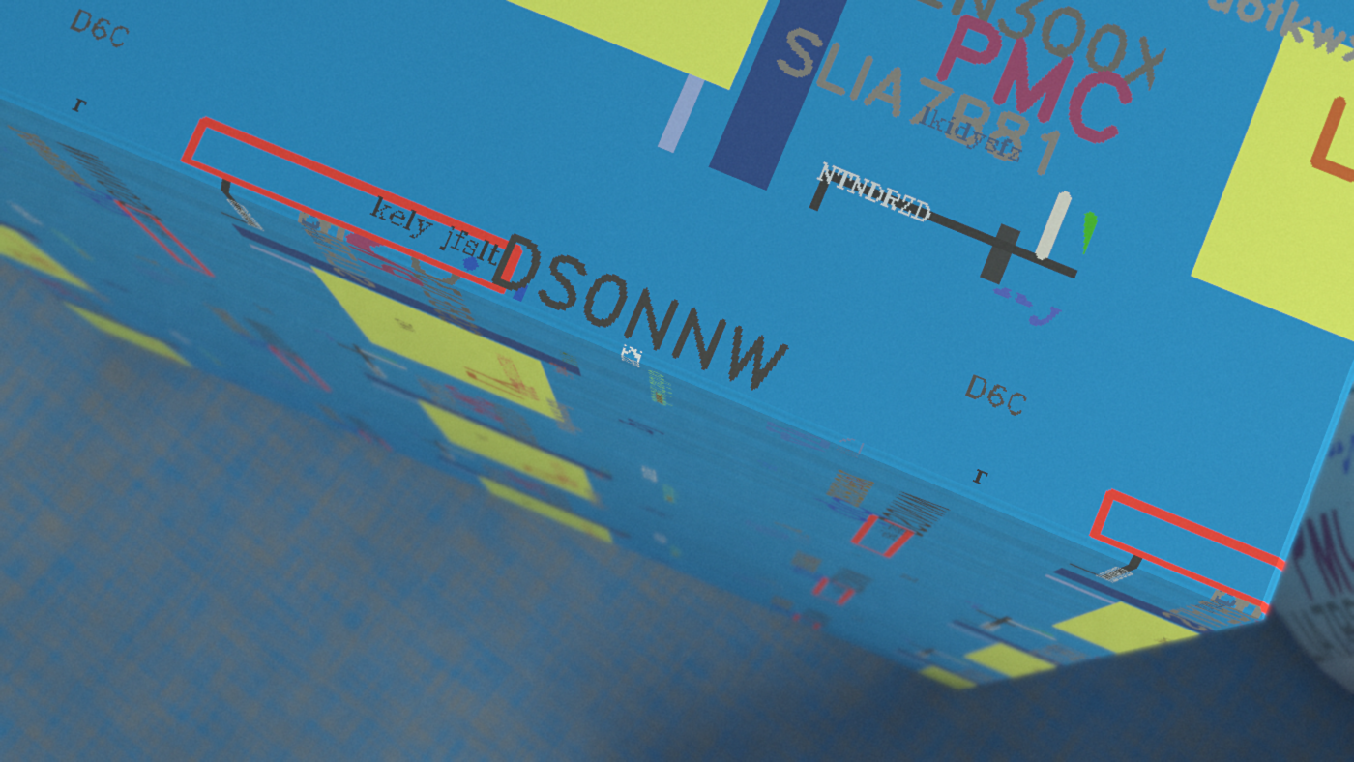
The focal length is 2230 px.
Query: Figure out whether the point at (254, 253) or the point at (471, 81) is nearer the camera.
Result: the point at (471, 81)
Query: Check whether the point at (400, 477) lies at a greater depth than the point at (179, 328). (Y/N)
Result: Y
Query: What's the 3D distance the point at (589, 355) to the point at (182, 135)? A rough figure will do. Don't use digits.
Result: four centimetres
